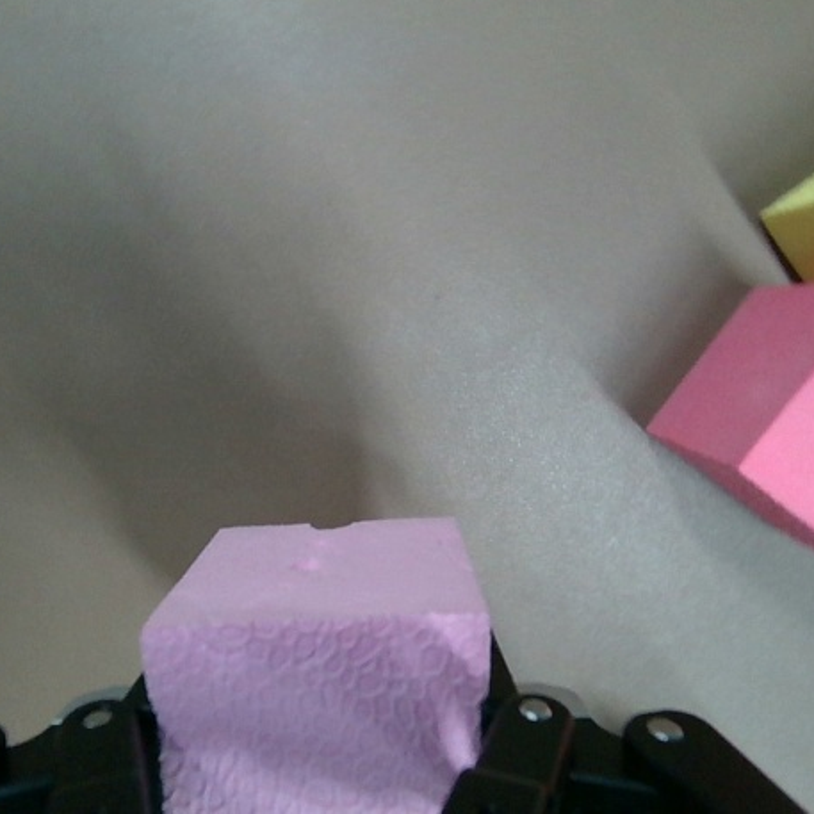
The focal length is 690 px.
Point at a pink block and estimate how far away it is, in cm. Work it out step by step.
Location: (317, 661)
Edges: (146, 676), (488, 663)
Apparent size = √((488 - 146)² + (676 - 663)²) = 342 px
Real size ≈ 5.8 cm
Depth = focal length · real size / apparent size = 690 · 5.8 / 342 = 11.7 cm
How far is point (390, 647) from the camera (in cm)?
11.5
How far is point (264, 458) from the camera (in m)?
0.22
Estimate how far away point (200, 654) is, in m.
0.12
